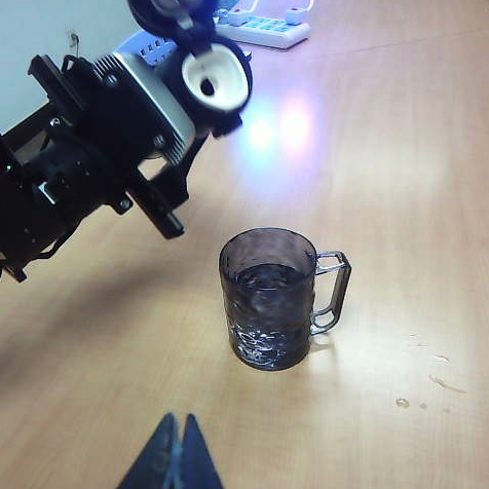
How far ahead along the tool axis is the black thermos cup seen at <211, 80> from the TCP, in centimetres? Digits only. 25.8
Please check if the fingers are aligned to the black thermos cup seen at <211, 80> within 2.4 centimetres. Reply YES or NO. NO
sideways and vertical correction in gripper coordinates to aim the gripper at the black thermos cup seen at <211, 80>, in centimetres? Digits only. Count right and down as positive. 0.5, -5.3
